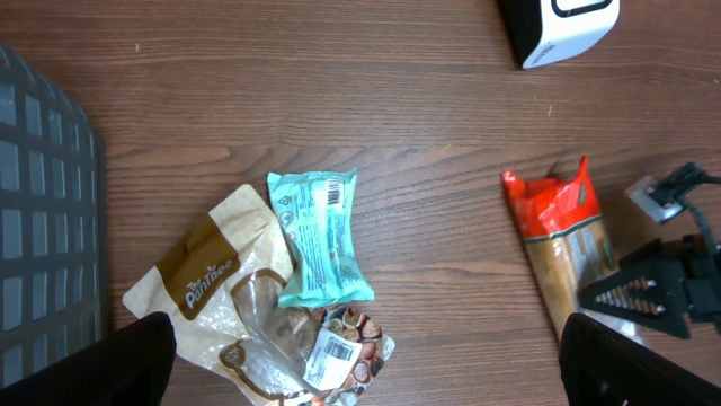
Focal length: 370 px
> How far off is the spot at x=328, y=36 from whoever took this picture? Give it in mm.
375
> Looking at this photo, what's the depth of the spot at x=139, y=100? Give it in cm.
34.2
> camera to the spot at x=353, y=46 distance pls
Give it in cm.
37.9
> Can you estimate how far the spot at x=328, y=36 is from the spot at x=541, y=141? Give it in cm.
25.7
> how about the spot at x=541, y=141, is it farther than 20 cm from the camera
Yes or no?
yes
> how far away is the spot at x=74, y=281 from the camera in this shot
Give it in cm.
26.8
